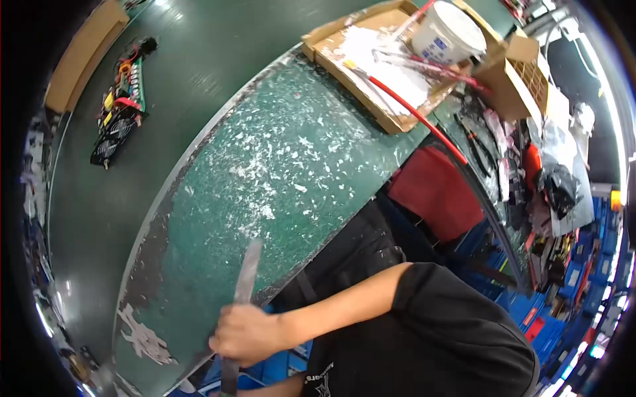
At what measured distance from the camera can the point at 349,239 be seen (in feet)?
1.647

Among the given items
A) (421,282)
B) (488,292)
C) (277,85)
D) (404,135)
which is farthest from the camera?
(488,292)

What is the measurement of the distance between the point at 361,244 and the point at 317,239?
0.679ft

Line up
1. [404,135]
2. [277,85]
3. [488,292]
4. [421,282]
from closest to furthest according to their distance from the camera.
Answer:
[421,282] → [277,85] → [404,135] → [488,292]

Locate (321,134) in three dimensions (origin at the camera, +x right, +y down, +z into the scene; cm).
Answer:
(-1.7, -10.9, 30.4)

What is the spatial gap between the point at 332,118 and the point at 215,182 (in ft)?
0.699

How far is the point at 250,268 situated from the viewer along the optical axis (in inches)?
10.61

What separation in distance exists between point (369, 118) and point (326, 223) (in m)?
0.184

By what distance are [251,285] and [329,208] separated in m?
0.166

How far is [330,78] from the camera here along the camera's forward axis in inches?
11.74

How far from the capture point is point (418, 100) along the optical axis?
318 millimetres

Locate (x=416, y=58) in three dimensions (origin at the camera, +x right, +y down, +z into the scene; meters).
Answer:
(0.160, -0.280, 0.289)

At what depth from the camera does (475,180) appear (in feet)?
1.172

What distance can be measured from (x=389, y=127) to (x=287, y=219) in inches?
8.81

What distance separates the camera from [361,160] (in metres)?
0.316

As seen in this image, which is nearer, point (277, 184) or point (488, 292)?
point (277, 184)

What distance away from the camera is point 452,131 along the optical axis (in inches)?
13.03

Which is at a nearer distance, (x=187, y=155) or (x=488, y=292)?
(x=187, y=155)

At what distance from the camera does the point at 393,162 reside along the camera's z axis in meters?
0.322

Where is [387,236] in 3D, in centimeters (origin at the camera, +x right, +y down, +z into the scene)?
(14.7, 8.6, 52.7)

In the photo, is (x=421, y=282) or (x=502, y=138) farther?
(x=502, y=138)

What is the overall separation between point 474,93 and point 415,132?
0.203 meters

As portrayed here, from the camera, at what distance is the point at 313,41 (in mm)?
279
